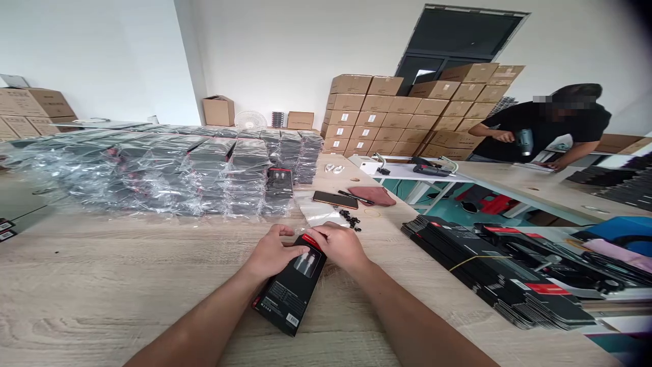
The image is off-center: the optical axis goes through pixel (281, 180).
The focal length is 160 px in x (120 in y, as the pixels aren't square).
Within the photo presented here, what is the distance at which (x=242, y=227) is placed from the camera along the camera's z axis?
45.4 centimetres

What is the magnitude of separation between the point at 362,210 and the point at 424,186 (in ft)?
4.106

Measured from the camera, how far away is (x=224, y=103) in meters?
1.944

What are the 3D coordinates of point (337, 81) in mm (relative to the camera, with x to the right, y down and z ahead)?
(670, -1559, 1931)

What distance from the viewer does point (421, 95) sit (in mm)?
2023

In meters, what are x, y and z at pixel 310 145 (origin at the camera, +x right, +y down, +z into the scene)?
(0.104, -0.166, 0.568)

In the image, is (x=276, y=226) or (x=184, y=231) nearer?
(x=276, y=226)

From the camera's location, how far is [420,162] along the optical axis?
1.097 meters

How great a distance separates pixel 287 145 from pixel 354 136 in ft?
6.804

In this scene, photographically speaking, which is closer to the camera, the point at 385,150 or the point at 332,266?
the point at 332,266

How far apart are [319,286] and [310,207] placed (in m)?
0.283

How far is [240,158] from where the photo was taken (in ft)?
1.111

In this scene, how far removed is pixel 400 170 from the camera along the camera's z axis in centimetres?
109.5

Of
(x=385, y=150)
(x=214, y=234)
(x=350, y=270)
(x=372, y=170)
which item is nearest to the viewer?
(x=350, y=270)

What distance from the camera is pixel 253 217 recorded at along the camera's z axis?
0.462 metres

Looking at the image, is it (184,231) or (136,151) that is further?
(184,231)

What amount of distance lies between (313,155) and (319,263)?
18.91 inches

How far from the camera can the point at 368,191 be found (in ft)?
2.251

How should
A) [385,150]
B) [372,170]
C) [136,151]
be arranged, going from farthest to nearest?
[385,150] > [372,170] > [136,151]

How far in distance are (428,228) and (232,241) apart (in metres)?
0.500

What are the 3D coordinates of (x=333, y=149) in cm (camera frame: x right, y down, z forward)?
(78.5, -61.7, 241.6)

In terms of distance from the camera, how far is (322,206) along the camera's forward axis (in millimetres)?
562

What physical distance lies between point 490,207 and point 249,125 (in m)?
2.912
